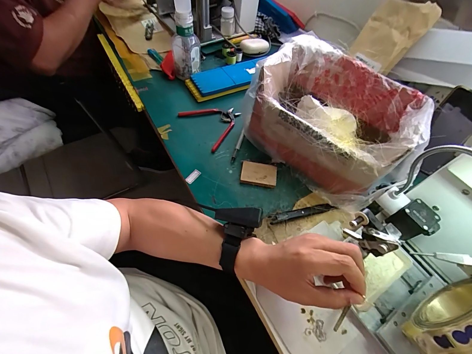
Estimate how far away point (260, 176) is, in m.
0.479
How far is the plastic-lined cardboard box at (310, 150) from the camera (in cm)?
46.3
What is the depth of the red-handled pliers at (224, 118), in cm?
55.8
